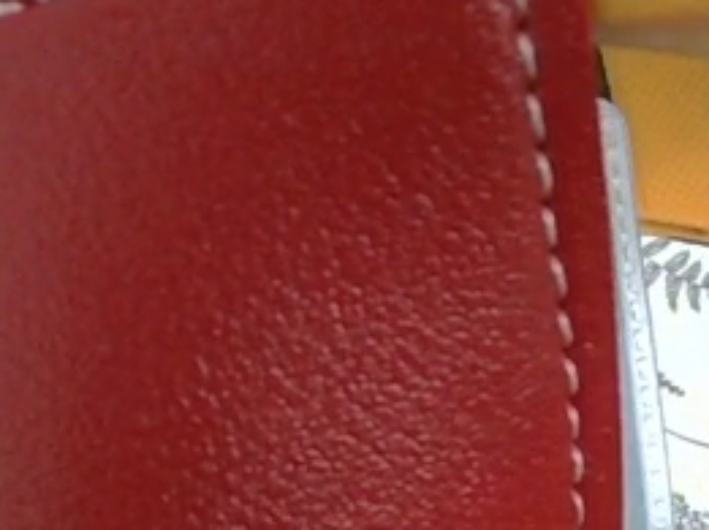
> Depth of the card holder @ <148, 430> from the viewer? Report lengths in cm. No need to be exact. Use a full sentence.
From the lens, the card holder @ <148, 430> is about 5 cm away.
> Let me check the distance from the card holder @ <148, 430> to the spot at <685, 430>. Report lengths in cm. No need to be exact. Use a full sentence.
Going straight from the card holder @ <148, 430> to the spot at <685, 430> covers 21 cm.
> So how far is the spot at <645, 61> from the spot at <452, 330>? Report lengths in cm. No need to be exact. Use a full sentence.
Between the spot at <645, 61> and the spot at <452, 330>, the distance is 9 cm.
